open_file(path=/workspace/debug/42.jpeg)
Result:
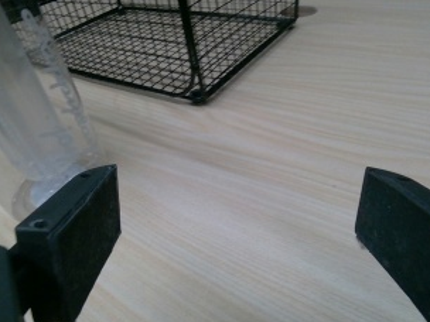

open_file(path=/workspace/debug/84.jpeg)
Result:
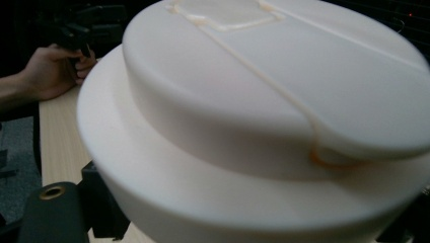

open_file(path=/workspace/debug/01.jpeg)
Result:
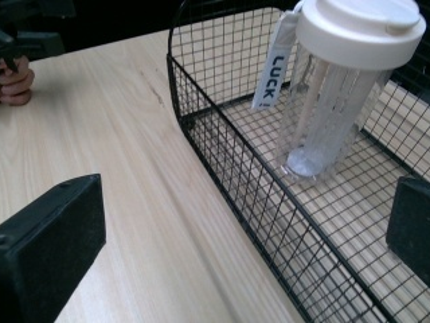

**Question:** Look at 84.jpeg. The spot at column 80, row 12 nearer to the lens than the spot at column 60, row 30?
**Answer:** no

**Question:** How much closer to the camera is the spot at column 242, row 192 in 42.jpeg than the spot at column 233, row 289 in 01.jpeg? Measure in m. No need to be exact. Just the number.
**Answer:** 0.06

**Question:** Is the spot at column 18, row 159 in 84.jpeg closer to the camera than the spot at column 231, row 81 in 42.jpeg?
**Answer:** no

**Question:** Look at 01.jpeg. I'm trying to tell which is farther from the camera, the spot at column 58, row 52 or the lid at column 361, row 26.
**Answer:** spot at column 58, row 52

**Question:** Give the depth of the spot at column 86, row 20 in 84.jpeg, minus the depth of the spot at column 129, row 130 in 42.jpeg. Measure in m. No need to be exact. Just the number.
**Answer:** 0.11

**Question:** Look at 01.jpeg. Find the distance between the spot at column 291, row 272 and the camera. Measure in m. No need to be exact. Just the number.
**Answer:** 0.26

